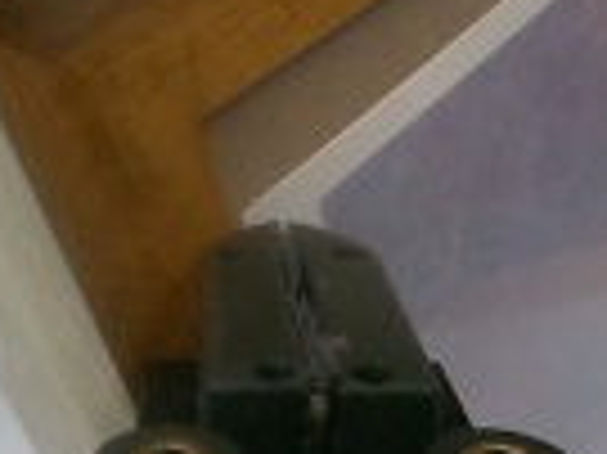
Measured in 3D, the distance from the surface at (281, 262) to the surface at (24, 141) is 2.8 cm.
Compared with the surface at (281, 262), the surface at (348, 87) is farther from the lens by 2.6 cm.
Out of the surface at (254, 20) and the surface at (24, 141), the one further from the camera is the surface at (254, 20).
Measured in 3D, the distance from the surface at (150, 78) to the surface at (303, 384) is 3.6 cm.
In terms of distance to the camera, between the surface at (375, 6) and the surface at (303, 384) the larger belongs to the surface at (375, 6).
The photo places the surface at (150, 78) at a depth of 9.6 cm.
